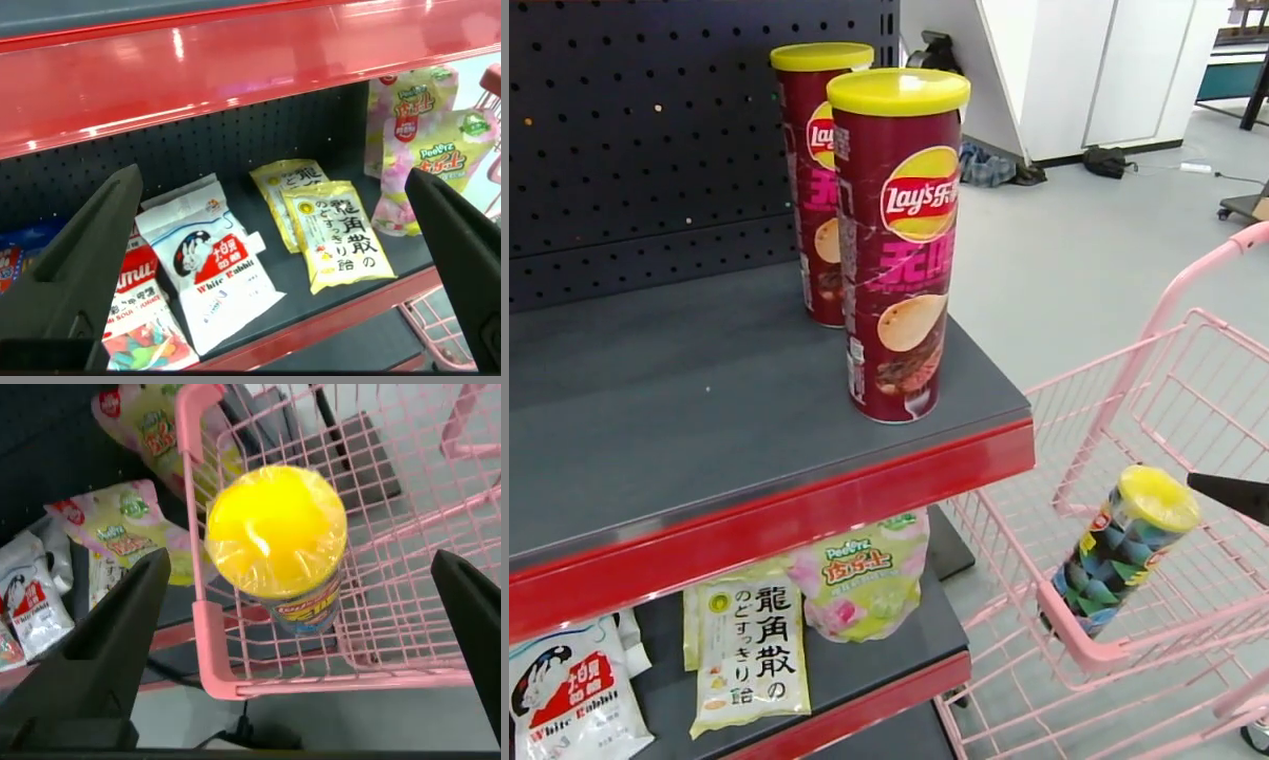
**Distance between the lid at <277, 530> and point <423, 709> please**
883 mm.

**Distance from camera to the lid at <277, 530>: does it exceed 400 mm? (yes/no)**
No.

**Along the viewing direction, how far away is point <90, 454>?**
586 mm.

